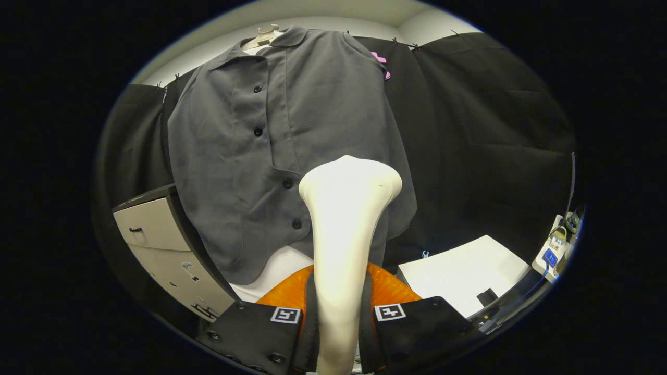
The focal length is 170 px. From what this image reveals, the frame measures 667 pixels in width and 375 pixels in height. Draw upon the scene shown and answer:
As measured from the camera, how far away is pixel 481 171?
0.68 meters

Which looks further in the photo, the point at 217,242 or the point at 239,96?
the point at 217,242

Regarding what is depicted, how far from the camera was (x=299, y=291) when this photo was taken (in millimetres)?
90

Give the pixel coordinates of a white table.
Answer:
[464,271]

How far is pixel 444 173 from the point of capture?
87.4 centimetres

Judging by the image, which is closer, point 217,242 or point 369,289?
point 369,289

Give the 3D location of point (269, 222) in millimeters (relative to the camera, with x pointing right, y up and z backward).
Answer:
(-111, -52, -262)

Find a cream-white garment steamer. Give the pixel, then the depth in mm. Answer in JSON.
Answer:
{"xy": [346, 219], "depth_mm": 118}

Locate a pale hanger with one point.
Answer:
(262, 35)

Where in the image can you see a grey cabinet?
(167, 250)

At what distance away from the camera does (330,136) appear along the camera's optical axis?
24.7cm

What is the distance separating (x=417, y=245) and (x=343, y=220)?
1.17m

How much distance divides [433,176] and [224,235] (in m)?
1.06

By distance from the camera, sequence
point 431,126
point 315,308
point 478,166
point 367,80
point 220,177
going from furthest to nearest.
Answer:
point 431,126 > point 478,166 > point 220,177 > point 367,80 > point 315,308

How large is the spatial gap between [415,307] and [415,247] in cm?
119.8

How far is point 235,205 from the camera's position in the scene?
0.831ft

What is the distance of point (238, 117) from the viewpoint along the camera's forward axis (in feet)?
0.75

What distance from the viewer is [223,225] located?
0.25 m

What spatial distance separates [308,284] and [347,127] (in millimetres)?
239

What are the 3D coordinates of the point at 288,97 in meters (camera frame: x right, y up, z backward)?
(-0.082, 0.185, -0.233)

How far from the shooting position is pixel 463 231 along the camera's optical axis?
854 mm

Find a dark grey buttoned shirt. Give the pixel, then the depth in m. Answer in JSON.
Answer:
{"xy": [271, 145], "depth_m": 0.244}
